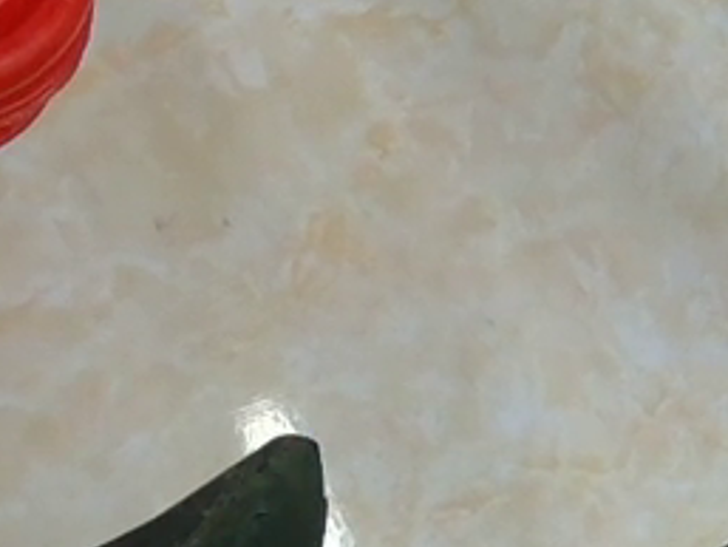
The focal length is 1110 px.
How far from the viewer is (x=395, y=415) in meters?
0.409

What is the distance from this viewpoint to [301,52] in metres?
0.437

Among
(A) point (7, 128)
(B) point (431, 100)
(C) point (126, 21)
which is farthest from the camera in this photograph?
(B) point (431, 100)

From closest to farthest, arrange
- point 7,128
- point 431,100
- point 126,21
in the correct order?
1. point 7,128
2. point 126,21
3. point 431,100

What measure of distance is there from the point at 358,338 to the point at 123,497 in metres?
0.100

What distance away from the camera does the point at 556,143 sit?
47.7 centimetres

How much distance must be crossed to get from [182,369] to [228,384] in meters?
0.016

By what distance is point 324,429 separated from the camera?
15.61 inches

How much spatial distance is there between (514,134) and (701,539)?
0.619ft

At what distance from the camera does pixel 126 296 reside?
383 mm

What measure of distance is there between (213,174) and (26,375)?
0.096 meters

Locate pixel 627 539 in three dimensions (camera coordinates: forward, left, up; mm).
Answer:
(434, -106, -108)

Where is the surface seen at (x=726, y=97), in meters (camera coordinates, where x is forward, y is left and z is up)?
(0.529, -0.178, 0.087)

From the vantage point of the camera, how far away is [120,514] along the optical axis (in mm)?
361

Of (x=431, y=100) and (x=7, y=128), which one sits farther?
(x=431, y=100)

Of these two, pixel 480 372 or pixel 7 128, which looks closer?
pixel 7 128

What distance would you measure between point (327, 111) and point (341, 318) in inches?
3.22

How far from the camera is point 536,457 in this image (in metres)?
0.428

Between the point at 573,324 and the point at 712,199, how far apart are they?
0.109 m

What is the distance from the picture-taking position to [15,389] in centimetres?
36.0

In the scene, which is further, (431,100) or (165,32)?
(431,100)

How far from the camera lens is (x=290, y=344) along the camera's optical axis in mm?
401

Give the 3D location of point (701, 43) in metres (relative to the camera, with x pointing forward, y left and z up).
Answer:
(0.532, -0.166, 0.113)
